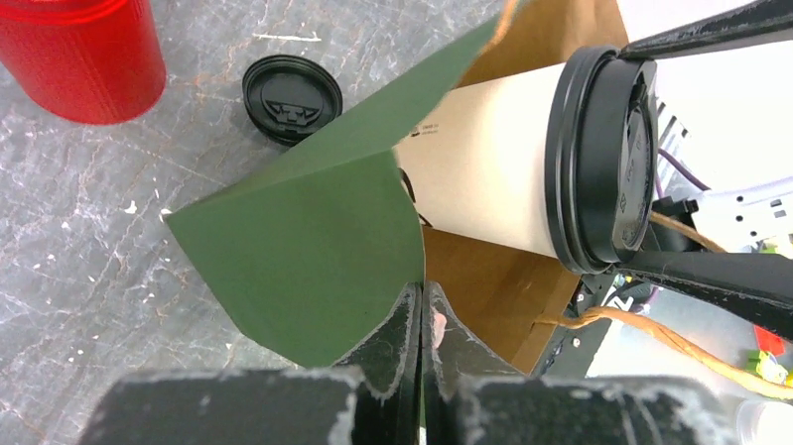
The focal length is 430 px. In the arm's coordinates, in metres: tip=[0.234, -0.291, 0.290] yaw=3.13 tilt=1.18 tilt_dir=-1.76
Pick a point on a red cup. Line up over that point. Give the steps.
Red cup: pixel (79, 50)
Where the gripper would land: (306, 331)
Offset right in the picture ~ -0.169 m
Offset up in the picture ~ 0.168 m
Picture right, in the arm's axes = (cos(yaw), sin(yaw)) = (cos(3.13), sin(3.13)) = (-1.000, 0.012)
Picture up, in the arm's axes = (-sin(yaw), cos(yaw)) = (-0.012, -1.000)
Move = offset right * picture right + offset up * picture up = -0.169 * (-1.000, 0.012) + 0.168 * (-0.012, -1.000) = (0.167, -0.170) m
Goal = tip + move = (0.234, -0.291) + (0.167, -0.170) = (0.401, -0.461) m
Distance to move = sqrt(0.167**2 + (-0.170)**2) = 0.238 m
Lined up before moving (within 0.02 m)? 0.238 >= 0.02, so no
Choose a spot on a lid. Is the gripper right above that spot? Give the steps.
Lid: pixel (290, 89)
Where the gripper would land: (306, 331)
Offset right in the picture ~ -0.034 m
Offset up in the picture ~ 0.231 m
Picture right, in the arm's axes = (cos(yaw), sin(yaw)) = (cos(3.13), sin(3.13)) = (-1.000, 0.012)
Picture up, in the arm's axes = (-sin(yaw), cos(yaw)) = (-0.012, -1.000)
Move = offset right * picture right + offset up * picture up = -0.034 * (-1.000, 0.012) + 0.231 * (-0.012, -1.000) = (0.031, -0.231) m
Goal = tip + move = (0.234, -0.291) + (0.031, -0.231) = (0.265, -0.522) m
Distance to move = sqrt(0.031**2 + (-0.231)**2) = 0.233 m
Lined up (within 0.02 m)? 0.233 >= 0.02, so no
